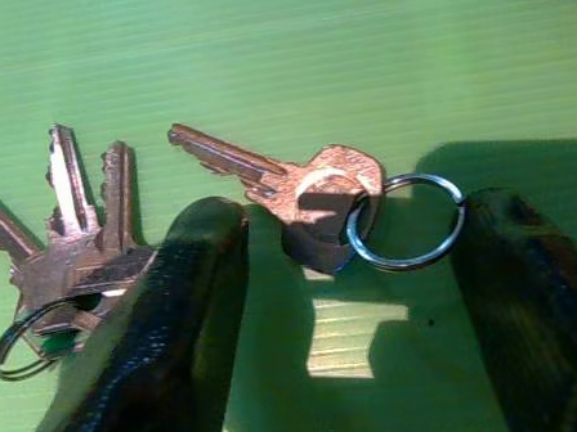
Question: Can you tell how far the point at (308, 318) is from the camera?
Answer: 4.3 in

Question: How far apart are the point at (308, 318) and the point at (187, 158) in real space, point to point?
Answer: 1.8 in

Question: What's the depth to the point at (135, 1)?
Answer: 5.2 in

